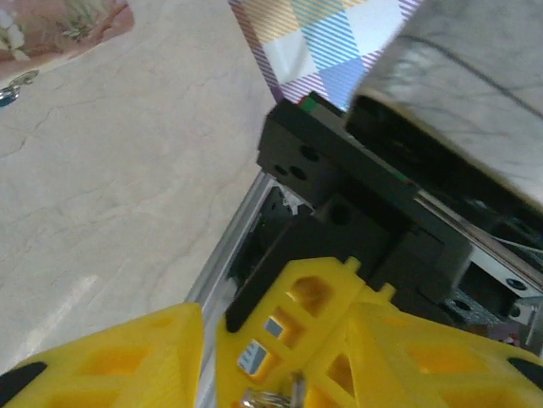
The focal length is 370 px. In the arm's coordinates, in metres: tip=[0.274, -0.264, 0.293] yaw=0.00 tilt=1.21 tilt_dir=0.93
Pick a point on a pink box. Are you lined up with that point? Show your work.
Pink box: pixel (41, 9)
Going straight down, the gripper lands at: (245, 323)
Error right in the image ~ -0.008 m
Error up in the image ~ 0.207 m
Image right, in the arm's axes = (cos(yaw), sin(yaw)) = (cos(0.00), sin(0.00)) = (1.000, 0.000)
Image up, in the arm's axes = (-sin(yaw), cos(yaw)) = (0.000, 1.000)
Move = error right * image right + error up * image up = -0.008 * (1.000, 0.000) + 0.207 * (0.000, 1.000) = (-0.008, 0.207) m
New position = tip + move = (0.274, -0.264) + (-0.008, 0.207) = (0.266, -0.057) m
Distance to move = sqrt((-0.008)**2 + 0.207**2) = 0.207 m
Lined up (within 0.02 m)? 0.207 >= 0.02, so no
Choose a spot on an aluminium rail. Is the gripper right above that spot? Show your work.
Aluminium rail: pixel (226, 256)
Going straight down, the gripper lands at: (245, 323)
Error right in the image ~ 0.316 m (measured in the arm's xy plane; from this camera angle, the point appears left of the landing spot)
Error up in the image ~ 0.098 m
Image right, in the arm's axes = (cos(yaw), sin(yaw)) = (cos(0.00), sin(0.00)) = (1.000, 0.000)
Image up, in the arm's axes = (-sin(yaw), cos(yaw)) = (0.000, 1.000)
Move = error right * image right + error up * image up = 0.316 * (1.000, 0.000) + 0.098 * (0.000, 1.000) = (0.316, 0.098) m
New position = tip + move = (0.274, -0.264) + (0.316, 0.098) = (0.590, -0.166) m
Distance to move = sqrt(0.316**2 + 0.098**2) = 0.331 m
Lined up (within 0.02 m)? 0.331 >= 0.02, so no
